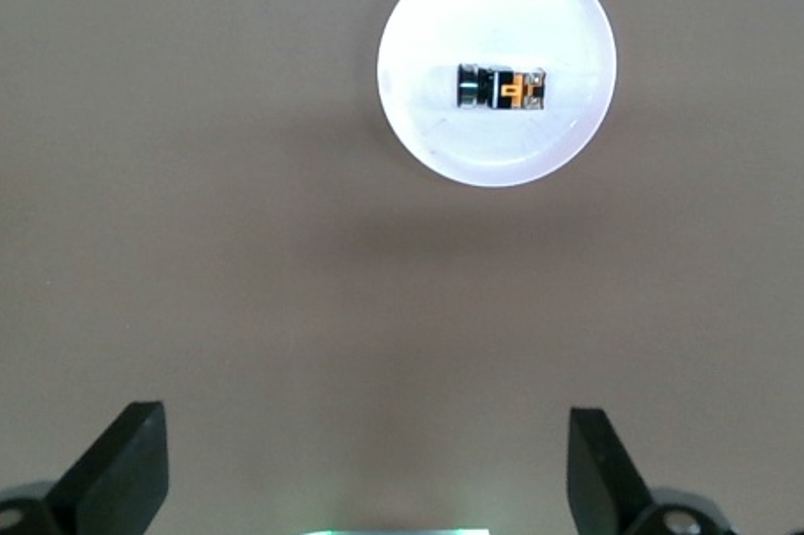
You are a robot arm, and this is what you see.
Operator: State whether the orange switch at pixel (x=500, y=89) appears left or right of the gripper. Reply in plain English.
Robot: The orange switch at pixel (x=500, y=89) lies to the gripper's right.
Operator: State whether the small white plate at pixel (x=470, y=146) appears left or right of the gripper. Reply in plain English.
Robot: The small white plate at pixel (x=470, y=146) lies to the gripper's right.
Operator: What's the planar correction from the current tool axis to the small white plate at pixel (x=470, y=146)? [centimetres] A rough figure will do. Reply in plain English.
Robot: The in-plane displacement from the gripper axis to the small white plate at pixel (x=470, y=146) amounts to 6 centimetres to the right and 4 centimetres up.
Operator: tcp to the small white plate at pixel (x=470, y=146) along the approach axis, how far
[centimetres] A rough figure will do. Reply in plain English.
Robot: The forward distance from the fingertips along the gripper's axis to the small white plate at pixel (x=470, y=146) is 41 centimetres.
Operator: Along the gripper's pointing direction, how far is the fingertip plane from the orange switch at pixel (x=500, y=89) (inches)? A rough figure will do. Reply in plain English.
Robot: Depth-wise, along the approach, the orange switch at pixel (x=500, y=89) lies in front of the fingers by 14 inches.
